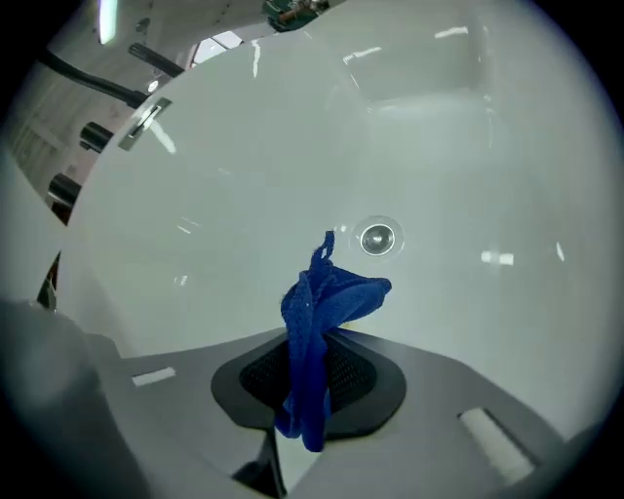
**Question:** what is the distance from camera to the drain at (378, 239) minus the distance to the blue cloth at (317, 323)
Answer in a sentence.
**Answer:** From the camera, the drain at (378, 239) is more distant than the blue cloth at (317, 323) by 7.4 inches.

**Question:** Quick one: point (351, 306) nearer the lens than point (335, 344)? Write 1 for yes and 0 for no.
**Answer:** 0

**Question:** Quick sanity check: point (299, 316) more than 2 inches out from the camera? Write 1 for yes and 0 for no.
**Answer:** 1

**Question:** How far are point (275, 363) and point (290, 321) from each other? Answer in a sentence.
**Answer:** The vector from point (275, 363) to point (290, 321) has a length of 1.0 inches.

